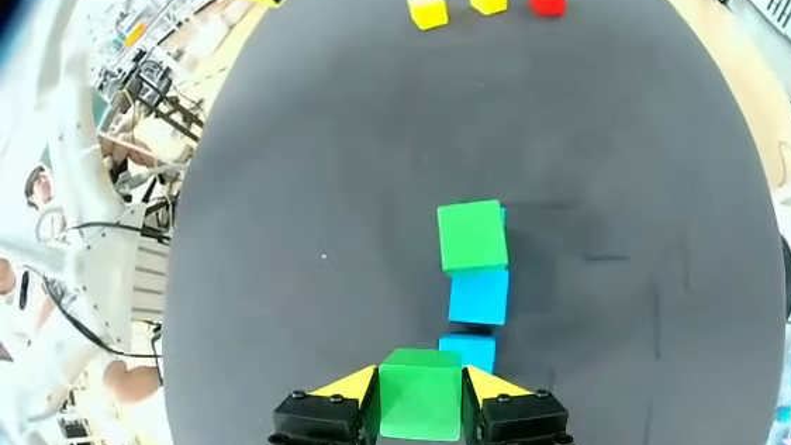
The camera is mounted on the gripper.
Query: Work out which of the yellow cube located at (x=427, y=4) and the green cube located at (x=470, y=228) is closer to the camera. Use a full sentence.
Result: Between the yellow cube located at (x=427, y=4) and the green cube located at (x=470, y=228), the one closer to the camera is the green cube.
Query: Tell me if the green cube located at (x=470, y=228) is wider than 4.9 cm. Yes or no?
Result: No.
